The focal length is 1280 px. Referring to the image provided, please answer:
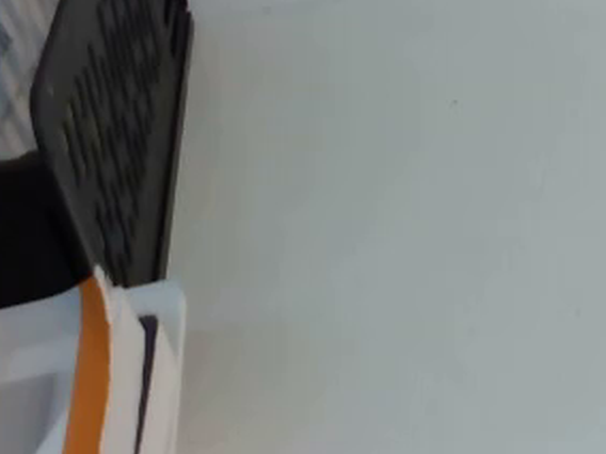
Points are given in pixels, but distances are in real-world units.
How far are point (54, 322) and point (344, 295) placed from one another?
0.139 m

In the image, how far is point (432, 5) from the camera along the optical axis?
573 mm

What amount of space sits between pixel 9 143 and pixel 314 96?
13.3 cm

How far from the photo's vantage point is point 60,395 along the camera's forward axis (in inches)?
11.06

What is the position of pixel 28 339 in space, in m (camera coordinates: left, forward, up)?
(0.063, 0.298, -0.026)

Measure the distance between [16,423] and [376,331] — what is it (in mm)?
151

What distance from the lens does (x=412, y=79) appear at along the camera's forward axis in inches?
20.66

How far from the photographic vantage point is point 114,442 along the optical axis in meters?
0.273

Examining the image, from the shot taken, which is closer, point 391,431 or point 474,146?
point 391,431

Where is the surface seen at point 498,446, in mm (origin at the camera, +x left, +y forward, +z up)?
(-54, 349, -61)

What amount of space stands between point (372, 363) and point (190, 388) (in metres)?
0.057

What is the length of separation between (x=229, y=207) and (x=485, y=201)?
9.6 centimetres

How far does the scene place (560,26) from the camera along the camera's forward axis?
534mm

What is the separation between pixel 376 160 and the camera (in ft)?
1.581

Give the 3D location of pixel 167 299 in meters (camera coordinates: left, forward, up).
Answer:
(0.036, 0.340, -0.019)

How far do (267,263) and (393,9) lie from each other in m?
0.180

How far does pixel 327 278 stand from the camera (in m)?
0.429

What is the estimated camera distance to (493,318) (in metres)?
0.394

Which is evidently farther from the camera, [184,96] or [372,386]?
[184,96]

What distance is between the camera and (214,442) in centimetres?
37.6
